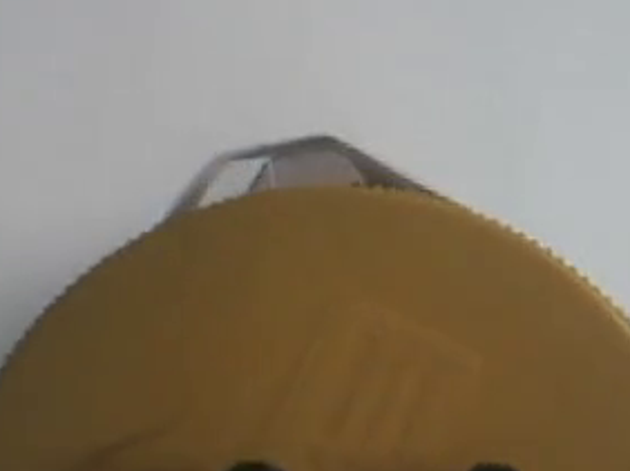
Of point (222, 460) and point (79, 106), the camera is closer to point (222, 460).
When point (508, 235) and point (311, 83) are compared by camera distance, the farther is point (311, 83).
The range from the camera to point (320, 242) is 5 inches.
